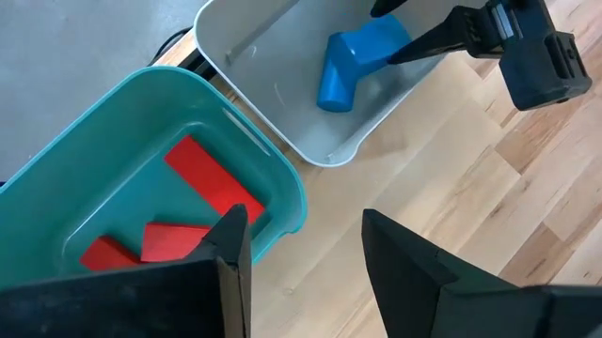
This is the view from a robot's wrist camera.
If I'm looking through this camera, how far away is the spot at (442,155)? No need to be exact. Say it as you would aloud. twenty-nine centimetres
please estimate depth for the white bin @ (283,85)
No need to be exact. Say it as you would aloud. twenty-seven centimetres
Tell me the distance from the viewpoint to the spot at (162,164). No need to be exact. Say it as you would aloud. twenty-six centimetres
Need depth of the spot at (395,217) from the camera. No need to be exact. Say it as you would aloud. twenty-eight centimetres
